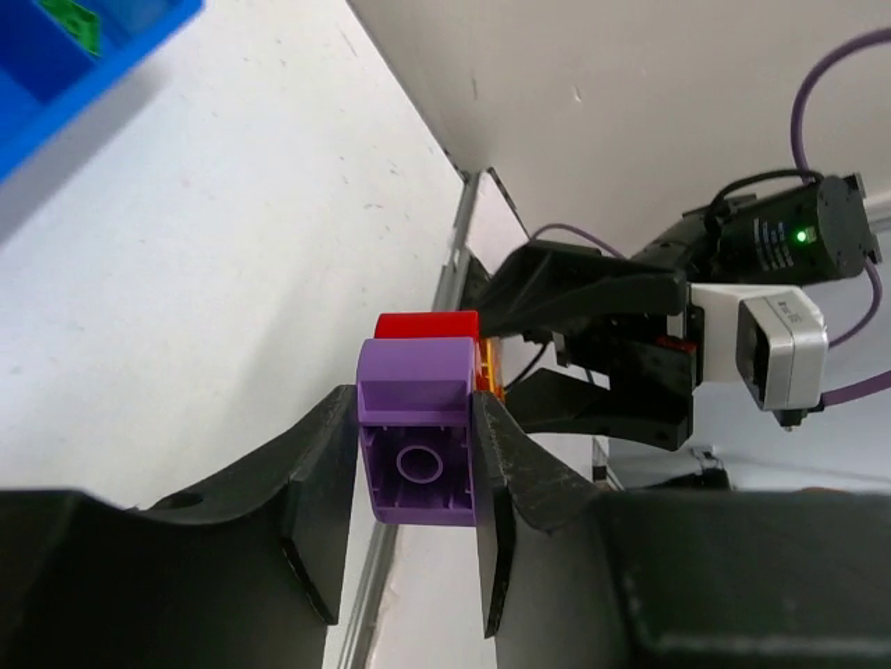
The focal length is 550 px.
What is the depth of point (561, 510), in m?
0.069
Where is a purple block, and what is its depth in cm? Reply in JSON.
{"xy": [415, 382], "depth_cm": 14.4}
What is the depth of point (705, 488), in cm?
195.8
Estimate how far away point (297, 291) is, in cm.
48.2
